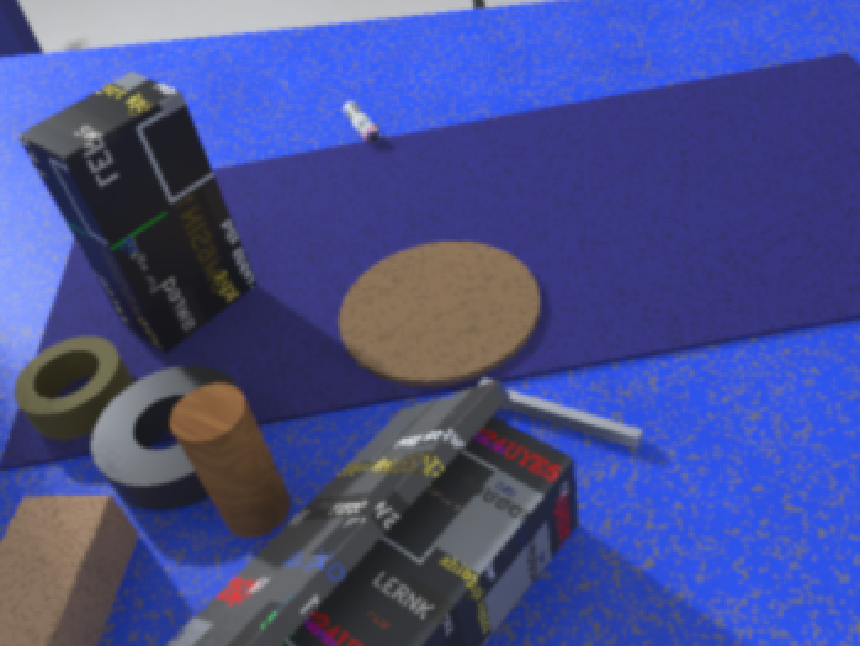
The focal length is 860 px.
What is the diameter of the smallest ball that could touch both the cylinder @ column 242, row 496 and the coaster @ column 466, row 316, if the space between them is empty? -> About 69 millimetres
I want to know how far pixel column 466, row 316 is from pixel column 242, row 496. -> About 144 millimetres
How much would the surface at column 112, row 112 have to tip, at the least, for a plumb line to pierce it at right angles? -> About 1°
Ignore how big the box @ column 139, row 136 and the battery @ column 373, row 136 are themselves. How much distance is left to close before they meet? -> About 130 millimetres
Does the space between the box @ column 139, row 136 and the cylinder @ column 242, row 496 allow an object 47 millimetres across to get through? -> Yes
